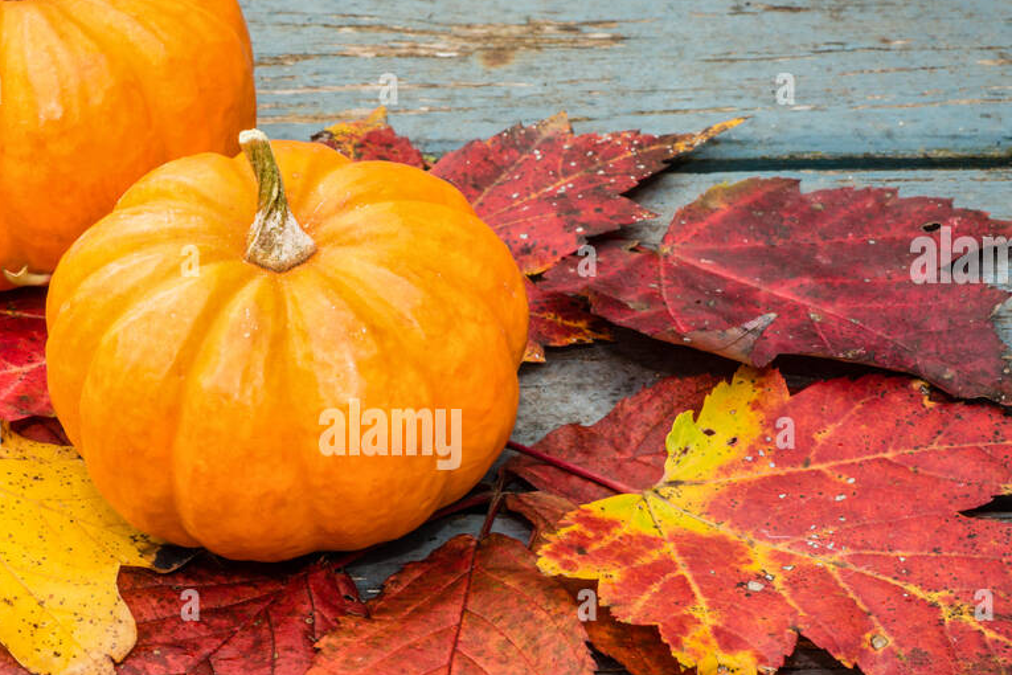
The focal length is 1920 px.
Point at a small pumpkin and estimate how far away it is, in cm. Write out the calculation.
Position in the image: (286, 351)
Endpoints: (48, 365), (527, 334)
Size in the image = sqrt((527 - 48)^2 + (365 - 334)^2) = 480 px
Physical size ≈ 8.2 cm
Depth = focal length * physical size / size in the image = 1920 * 8.2 / 480 = 32.8 cm
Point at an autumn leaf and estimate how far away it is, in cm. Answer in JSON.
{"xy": [839, 540], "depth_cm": 33.3}
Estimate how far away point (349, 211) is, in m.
0.344
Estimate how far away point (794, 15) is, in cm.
46.4
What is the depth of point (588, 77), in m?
0.452
